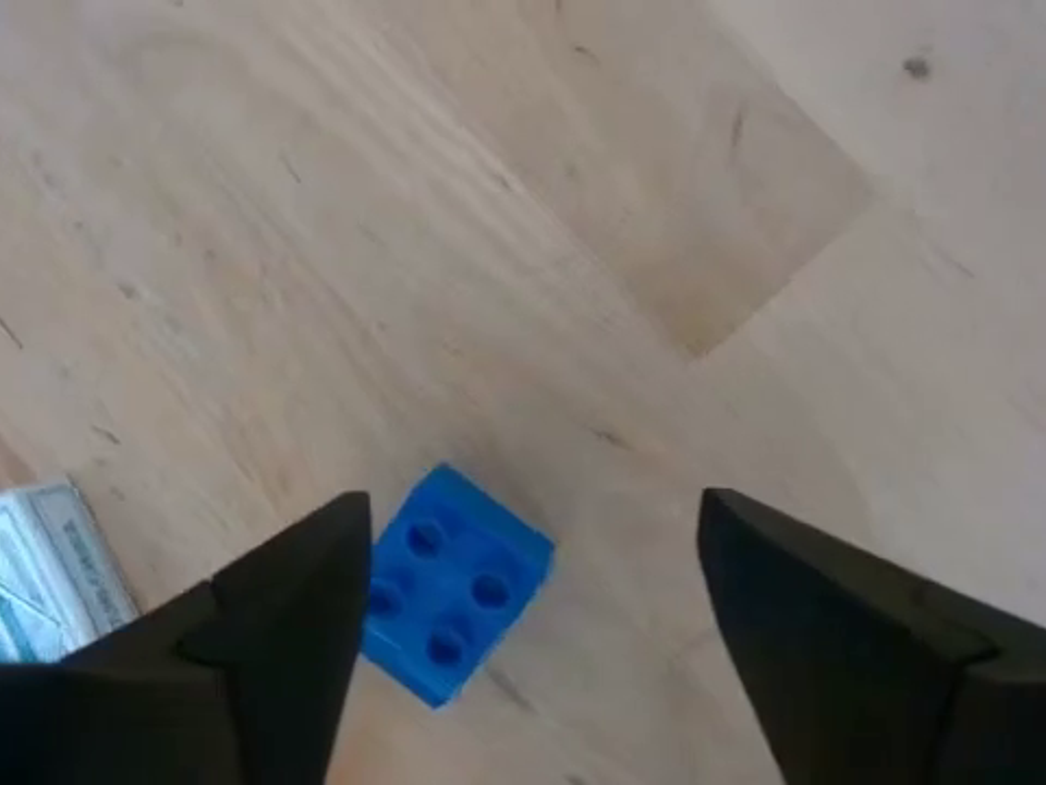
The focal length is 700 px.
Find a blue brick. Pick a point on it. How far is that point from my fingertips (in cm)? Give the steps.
Where the fingertips would meet: pixel (533, 516), depth ~ 10.9 cm
Blue brick: pixel (452, 578), depth ~ 13.1 cm
Forward = object depth - fingertip depth = 13.1 - 10.9 = 2.2 cm
Right of the fingertips ~ -1.3 cm
Down from the fingertips ~ 1.6 cm
Straight-line distance = sqrt(forward**2 + right**2 + down**2) = sqrt(2.2**2 + (-1.3)**2 + 1.6**2) = 3.0 cm
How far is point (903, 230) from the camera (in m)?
0.130
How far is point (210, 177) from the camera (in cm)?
15.9
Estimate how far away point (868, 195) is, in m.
0.130
